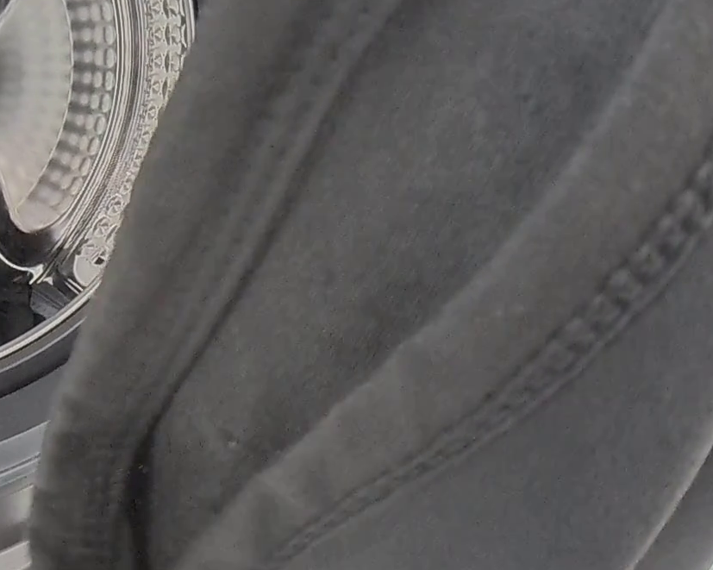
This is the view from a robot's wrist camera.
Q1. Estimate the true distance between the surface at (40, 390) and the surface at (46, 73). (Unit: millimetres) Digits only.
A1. 341

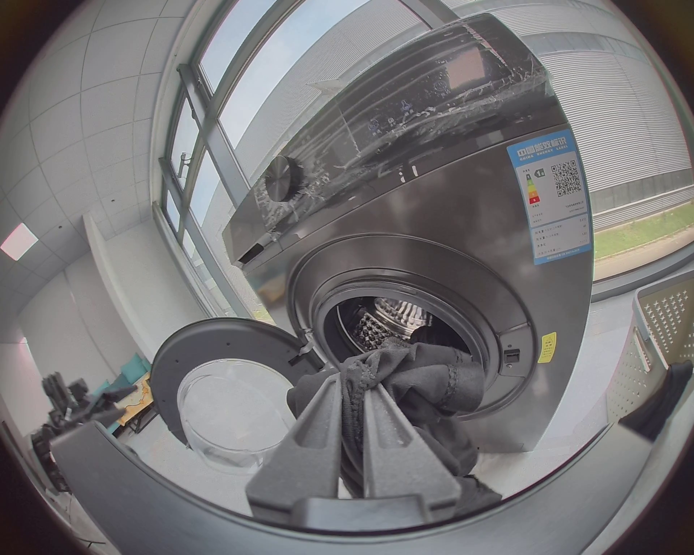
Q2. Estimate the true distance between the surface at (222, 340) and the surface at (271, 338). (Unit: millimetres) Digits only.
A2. 105

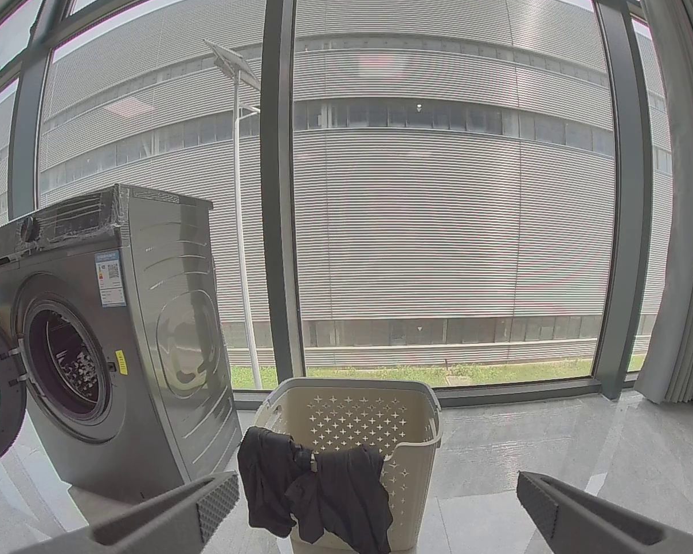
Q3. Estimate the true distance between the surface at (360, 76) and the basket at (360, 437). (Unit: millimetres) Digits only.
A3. 1225

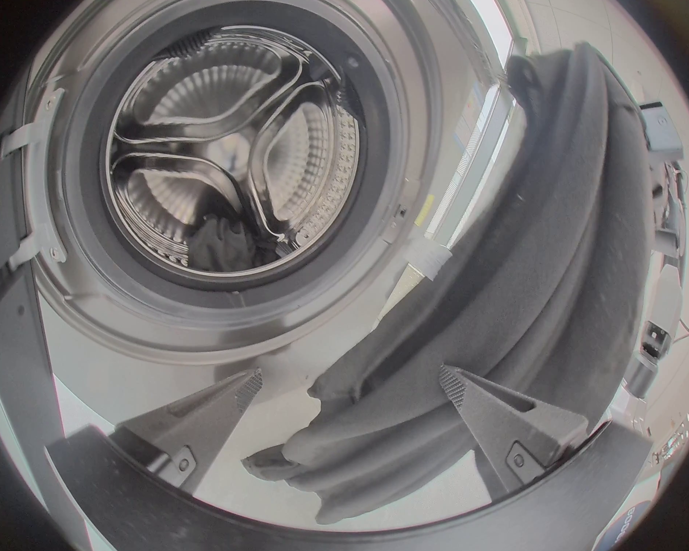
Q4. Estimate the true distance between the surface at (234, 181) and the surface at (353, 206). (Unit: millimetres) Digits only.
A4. 273

